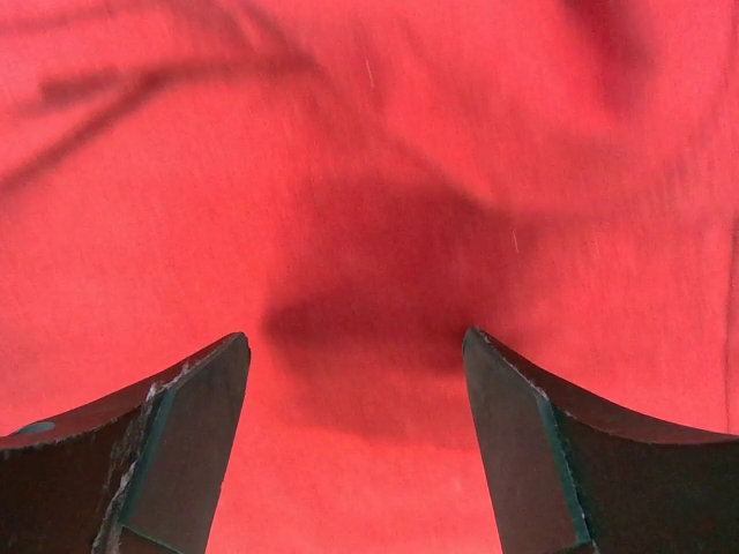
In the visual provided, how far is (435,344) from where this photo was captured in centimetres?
15.3

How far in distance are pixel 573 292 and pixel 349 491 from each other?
117mm

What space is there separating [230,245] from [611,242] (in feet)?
0.39

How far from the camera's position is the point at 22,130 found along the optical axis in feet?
0.49

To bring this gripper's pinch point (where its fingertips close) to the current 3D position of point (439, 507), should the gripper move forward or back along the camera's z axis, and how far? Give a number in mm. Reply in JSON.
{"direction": "forward", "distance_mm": 30}

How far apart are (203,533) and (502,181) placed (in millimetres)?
120

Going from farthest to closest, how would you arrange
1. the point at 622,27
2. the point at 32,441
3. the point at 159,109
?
the point at 159,109 → the point at 622,27 → the point at 32,441

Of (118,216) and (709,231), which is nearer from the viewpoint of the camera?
(709,231)

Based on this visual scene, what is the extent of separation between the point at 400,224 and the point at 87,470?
3.97 inches

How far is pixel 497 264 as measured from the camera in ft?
0.46

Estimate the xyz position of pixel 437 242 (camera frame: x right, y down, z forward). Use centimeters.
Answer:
(2.0, -1.2, 14.1)

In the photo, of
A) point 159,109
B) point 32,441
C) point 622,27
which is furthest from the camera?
point 159,109

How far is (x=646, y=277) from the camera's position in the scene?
0.14 m

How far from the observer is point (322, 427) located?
0.569 ft

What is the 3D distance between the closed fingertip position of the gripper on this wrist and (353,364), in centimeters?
1.6

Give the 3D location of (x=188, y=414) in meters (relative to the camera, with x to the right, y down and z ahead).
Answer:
(-0.040, 0.029, 0.098)

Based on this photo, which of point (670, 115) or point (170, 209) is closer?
point (670, 115)

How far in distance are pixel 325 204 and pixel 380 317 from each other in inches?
1.63

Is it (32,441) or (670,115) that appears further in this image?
(670,115)

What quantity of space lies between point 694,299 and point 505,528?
0.291 feet

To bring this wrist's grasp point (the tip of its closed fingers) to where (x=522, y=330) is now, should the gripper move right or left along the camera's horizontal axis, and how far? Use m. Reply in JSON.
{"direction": "right", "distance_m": 0.053}

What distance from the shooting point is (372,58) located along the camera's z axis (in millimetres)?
125

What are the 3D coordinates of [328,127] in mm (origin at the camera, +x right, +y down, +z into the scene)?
(-13, -45, 133)

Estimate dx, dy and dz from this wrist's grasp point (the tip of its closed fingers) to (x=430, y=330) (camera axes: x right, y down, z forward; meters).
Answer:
(0.025, -0.003, 0.003)

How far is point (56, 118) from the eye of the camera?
5.71 inches

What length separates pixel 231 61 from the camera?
0.429 feet

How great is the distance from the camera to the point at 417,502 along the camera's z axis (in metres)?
0.18
